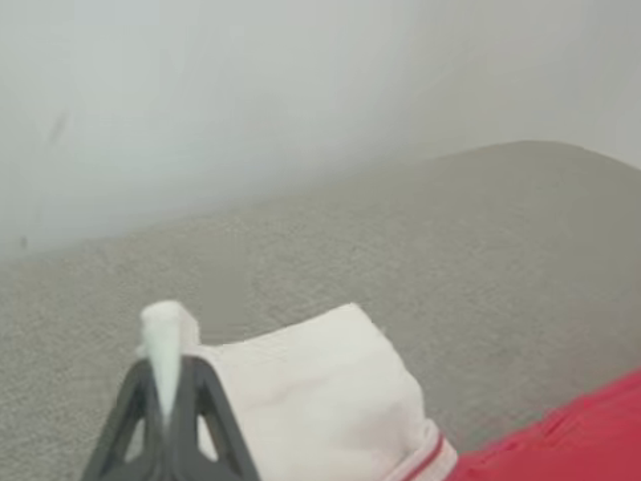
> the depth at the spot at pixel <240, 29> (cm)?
51.1 cm.
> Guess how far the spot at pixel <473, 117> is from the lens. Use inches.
30.7 in.
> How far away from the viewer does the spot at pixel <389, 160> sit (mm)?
713 mm.
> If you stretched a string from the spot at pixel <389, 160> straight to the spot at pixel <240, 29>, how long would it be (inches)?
9.9 in.
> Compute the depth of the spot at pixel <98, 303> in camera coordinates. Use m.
0.309 m.
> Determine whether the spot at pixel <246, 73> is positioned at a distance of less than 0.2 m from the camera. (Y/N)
N.
